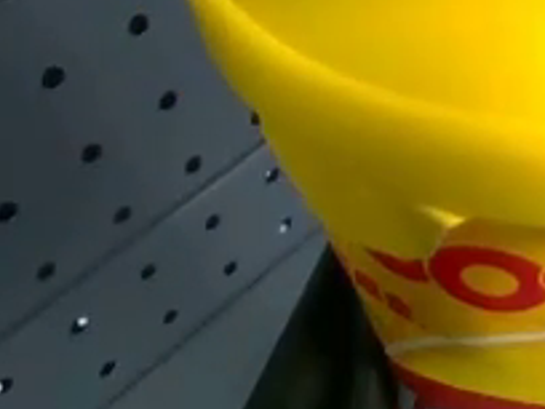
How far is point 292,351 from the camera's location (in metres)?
0.093

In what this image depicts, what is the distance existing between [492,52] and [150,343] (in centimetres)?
25.2

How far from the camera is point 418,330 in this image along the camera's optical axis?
0.074 meters

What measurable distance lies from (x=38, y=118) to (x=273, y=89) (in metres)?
0.194

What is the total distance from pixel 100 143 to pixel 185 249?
49 mm

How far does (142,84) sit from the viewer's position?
256 mm

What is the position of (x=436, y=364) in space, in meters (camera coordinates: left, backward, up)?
(-0.015, -0.077, -0.015)

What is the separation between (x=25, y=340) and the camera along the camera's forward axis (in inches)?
10.46

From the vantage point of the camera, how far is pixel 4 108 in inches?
9.33

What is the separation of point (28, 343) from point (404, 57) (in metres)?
0.231

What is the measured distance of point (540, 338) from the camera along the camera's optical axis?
0.066 metres

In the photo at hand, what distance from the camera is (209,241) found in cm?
29.3

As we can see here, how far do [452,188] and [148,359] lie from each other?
25.2cm

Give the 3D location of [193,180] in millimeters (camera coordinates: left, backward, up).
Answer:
(22, -280, 7)

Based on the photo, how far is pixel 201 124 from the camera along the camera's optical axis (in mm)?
273

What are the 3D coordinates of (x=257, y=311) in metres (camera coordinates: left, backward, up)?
(0.003, -0.302, -0.037)

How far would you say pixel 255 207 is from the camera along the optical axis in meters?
0.299
